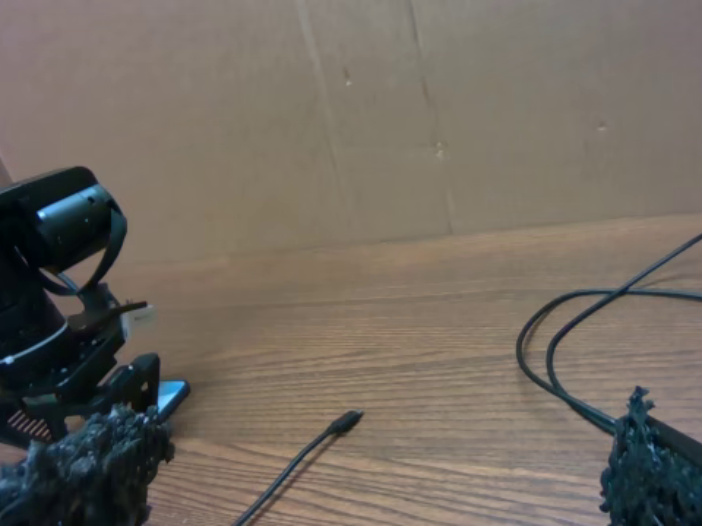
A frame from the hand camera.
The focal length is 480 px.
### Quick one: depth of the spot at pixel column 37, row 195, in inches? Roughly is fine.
14 inches

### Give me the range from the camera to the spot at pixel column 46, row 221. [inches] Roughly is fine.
14 inches

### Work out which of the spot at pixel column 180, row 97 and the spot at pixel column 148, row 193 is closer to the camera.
the spot at pixel column 180, row 97

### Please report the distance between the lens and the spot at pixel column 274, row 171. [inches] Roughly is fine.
28 inches

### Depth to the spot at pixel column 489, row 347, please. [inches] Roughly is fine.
16 inches

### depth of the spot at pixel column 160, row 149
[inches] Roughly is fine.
30 inches

